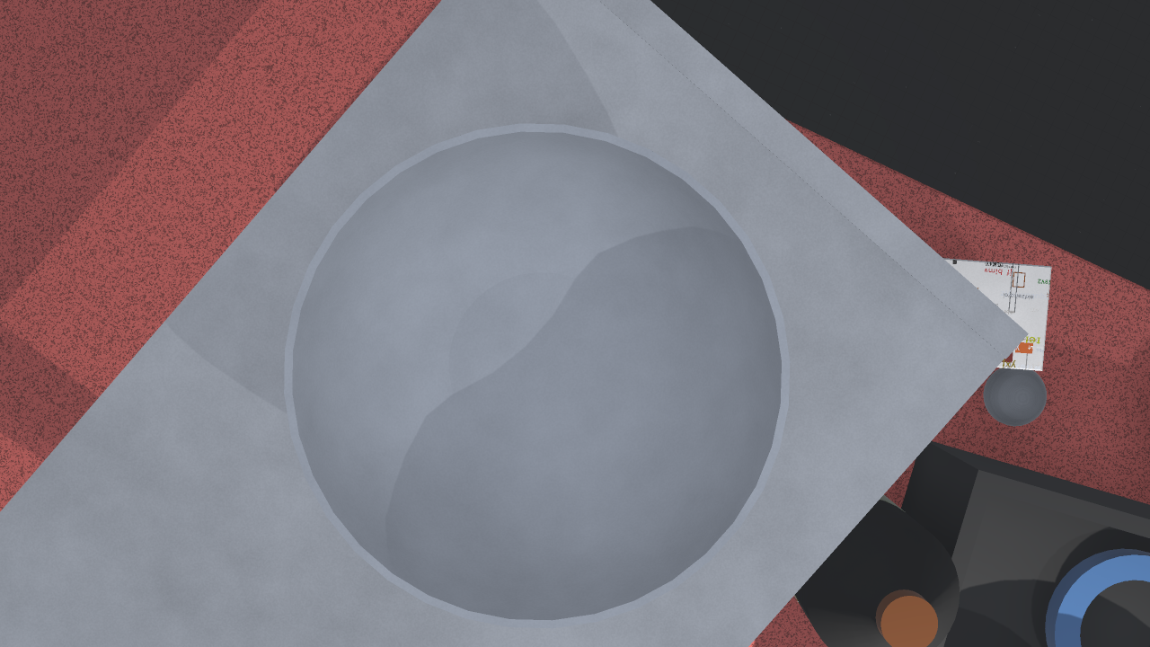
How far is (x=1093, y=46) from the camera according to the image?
193.6cm

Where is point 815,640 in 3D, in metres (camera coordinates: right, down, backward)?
(0.171, 0.226, -1.189)

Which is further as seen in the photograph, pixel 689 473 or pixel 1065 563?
pixel 1065 563

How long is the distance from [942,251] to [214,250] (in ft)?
1.688

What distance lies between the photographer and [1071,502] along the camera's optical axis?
1.013 meters

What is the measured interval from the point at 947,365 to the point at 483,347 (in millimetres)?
188

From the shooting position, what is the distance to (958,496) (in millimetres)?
1041

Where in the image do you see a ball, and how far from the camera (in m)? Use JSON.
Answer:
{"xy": [1014, 396], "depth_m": 1.138}

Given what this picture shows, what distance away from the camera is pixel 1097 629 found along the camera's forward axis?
46.63 inches

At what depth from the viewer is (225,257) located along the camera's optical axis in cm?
67.5

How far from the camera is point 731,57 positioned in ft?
6.364

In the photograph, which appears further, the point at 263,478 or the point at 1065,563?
the point at 1065,563

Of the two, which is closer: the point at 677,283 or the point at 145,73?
the point at 677,283

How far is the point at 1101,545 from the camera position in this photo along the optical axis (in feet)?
3.877

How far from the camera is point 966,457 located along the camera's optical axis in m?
1.100

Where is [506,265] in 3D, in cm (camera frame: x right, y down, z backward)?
(-2.8, -2.3, -66.9)

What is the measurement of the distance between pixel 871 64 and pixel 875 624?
1158mm

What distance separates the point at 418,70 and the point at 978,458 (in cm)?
60.4
